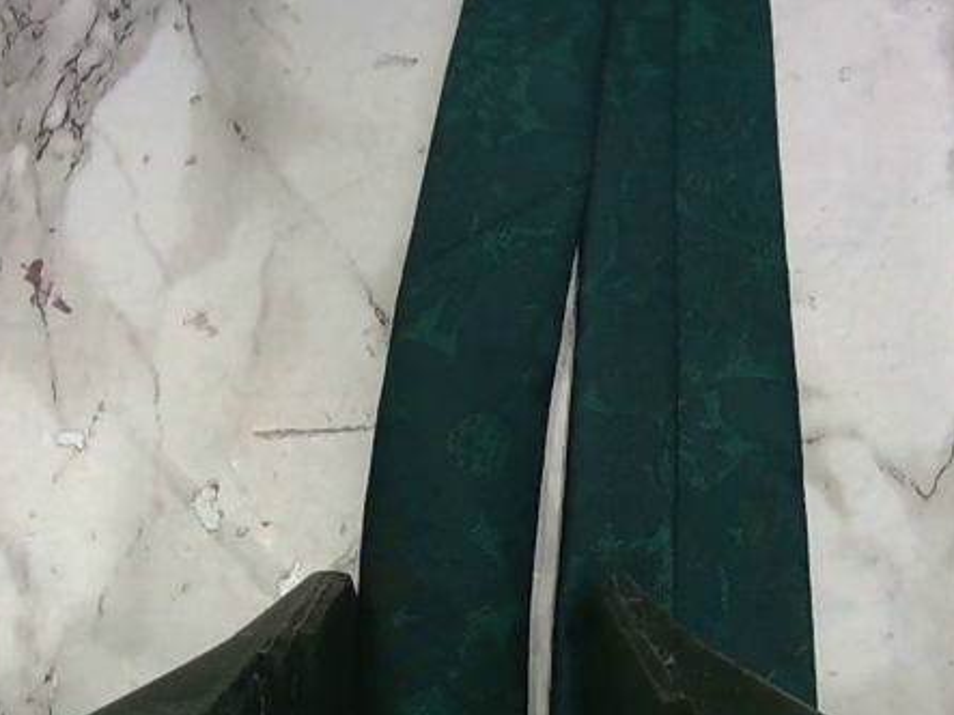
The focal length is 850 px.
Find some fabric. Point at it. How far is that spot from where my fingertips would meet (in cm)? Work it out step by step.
Where the fingertips would meet: at (471, 597), depth ≈ 14.9 cm
Fabric: at (606, 125), depth ≈ 17.1 cm
Forward = object depth − fingertip depth = 17.1 − 14.9 = 2.2 cm
Right of the fingertips ≈ 2.7 cm
Down from the fingertips ≈ -9.3 cm
Straight-line distance = √(forward² + right² + down²) = √(2.2² + 2.7² + (-9.3)²) = 9.9 cm
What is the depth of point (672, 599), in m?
0.15
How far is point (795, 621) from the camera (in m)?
0.15
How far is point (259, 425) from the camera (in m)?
0.16
